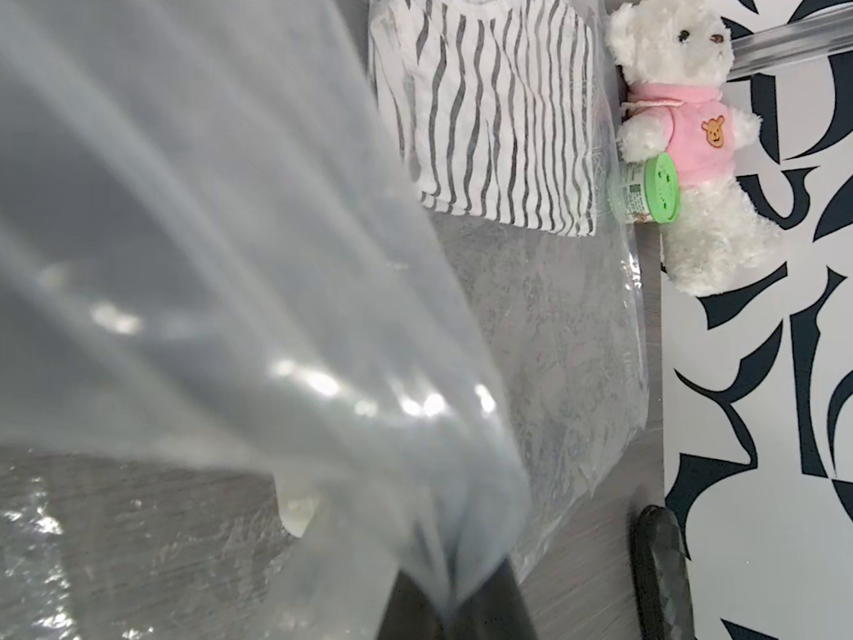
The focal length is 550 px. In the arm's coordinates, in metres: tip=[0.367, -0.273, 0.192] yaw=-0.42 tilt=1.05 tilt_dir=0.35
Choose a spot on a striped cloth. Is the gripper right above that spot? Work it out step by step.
Striped cloth: at (481, 42)
Where the gripper would land: (73, 451)
Gap right in the picture ≈ 0.243 m
Gap up in the picture ≈ 0.246 m
Picture right, in the arm's axes = (cos(yaw), sin(yaw)) = (cos(-0.42), sin(-0.42)) = (0.913, -0.408)
Picture up, in the arm's axes = (-sin(yaw), cos(yaw)) = (0.408, 0.913)
Move = gap right · picture right + gap up · picture up = 0.243 · (0.913, -0.408) + 0.246 · (0.408, 0.913) = (0.322, 0.125) m
Target = tip + move = (0.367, -0.273) + (0.322, 0.125) = (0.689, -0.148) m
Distance to move = √(0.322² + 0.125²) = 0.345 m
Lined up (within 0.02 m)? 0.345 ≥ 0.02, so no
